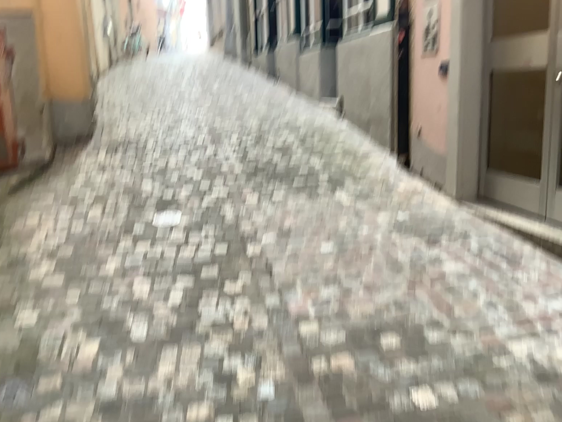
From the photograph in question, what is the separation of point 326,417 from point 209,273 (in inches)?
52.1

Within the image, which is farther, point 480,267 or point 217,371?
point 480,267

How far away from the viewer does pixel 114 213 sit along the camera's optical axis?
406 cm

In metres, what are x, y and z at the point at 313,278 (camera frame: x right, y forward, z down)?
(0.17, 3.09, 0.36)

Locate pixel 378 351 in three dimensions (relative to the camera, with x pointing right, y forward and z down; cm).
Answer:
(39, 238, 57)

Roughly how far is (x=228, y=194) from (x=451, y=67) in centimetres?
185

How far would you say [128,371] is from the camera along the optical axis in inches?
88.2

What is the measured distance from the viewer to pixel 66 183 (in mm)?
4787

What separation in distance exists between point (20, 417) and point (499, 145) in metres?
3.93

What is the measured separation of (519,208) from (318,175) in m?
1.72

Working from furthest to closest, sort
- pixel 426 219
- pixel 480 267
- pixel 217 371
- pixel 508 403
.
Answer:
pixel 426 219, pixel 480 267, pixel 217 371, pixel 508 403

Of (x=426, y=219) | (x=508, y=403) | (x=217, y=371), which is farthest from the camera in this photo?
(x=426, y=219)

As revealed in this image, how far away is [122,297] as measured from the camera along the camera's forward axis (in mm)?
2839

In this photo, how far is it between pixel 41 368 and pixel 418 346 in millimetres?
1518

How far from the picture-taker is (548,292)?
2.86m

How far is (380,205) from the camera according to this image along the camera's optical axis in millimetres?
4235

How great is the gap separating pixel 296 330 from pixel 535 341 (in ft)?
3.21

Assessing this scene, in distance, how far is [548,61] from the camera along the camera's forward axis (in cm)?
335

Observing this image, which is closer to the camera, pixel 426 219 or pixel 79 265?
pixel 79 265

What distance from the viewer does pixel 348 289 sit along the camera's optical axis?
2.95 m

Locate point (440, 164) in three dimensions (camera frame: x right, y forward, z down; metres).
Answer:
(1.20, 4.43, -0.35)

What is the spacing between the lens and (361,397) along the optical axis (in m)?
2.09

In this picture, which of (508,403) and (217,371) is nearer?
(508,403)
